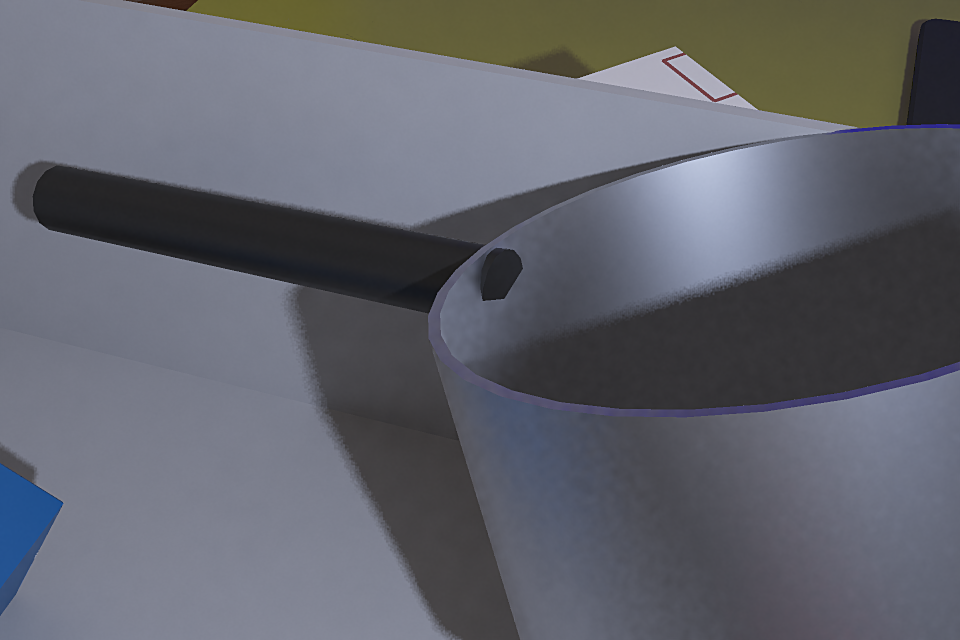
What depth would a depth sensor at the camera report for the spot at [39, 569], in inches? 19.8
What depth would a depth sensor at the camera report for the spot at [200, 615], in inches? 19.2
What depth would a depth sensor at the camera report for the spot at [195, 254], in inches? 17.0
What depth would a depth sensor at the camera report for the spot at [665, 402], in inches? 17.0
